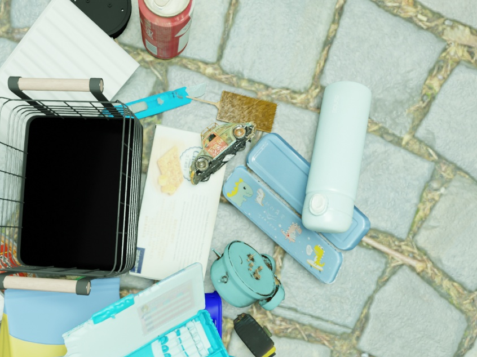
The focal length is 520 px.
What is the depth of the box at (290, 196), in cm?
73.0
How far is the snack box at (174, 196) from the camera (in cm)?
71.8
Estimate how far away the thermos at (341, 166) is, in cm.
69.9
